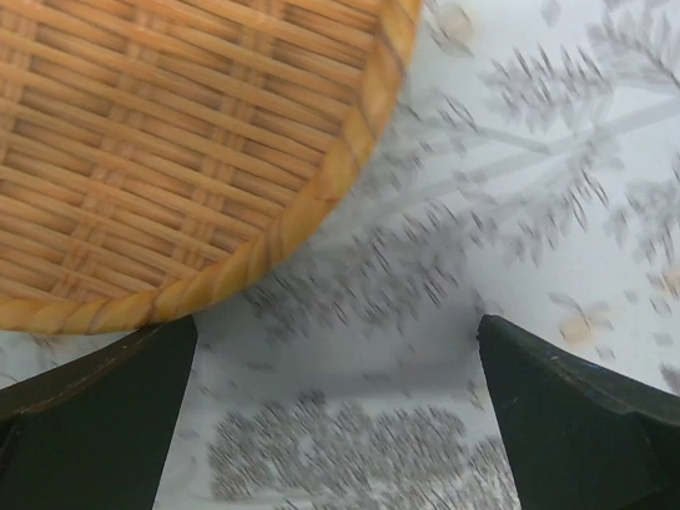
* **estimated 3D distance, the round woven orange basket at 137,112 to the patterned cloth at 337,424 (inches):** 4.4
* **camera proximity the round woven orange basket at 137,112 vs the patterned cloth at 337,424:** round woven orange basket
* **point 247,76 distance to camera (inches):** 5.0
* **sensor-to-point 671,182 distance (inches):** 5.4
